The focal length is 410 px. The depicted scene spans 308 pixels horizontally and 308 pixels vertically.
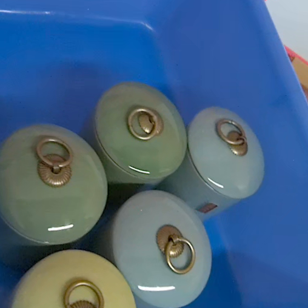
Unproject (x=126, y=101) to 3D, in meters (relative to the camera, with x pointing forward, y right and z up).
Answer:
(0.312, -0.022, 0.036)

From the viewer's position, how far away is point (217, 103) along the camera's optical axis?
430mm

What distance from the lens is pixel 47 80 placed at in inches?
15.68

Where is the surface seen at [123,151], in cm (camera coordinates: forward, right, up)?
(29.8, -2.3, 0.0)

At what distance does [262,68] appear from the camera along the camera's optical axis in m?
0.387

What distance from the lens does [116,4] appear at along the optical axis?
1.489 feet

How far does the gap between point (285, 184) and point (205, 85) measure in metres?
0.134

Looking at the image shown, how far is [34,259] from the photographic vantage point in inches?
10.70

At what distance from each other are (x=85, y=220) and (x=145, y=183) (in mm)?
65

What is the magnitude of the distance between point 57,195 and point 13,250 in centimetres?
5.1

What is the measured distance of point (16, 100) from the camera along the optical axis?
373 mm

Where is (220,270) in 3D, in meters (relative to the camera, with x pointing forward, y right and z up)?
(0.403, 0.065, -0.110)

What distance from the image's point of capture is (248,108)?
400 millimetres

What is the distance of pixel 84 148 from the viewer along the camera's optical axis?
0.277 metres

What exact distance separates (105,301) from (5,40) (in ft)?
0.881

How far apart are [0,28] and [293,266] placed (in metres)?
0.343

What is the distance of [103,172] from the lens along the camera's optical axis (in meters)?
0.283
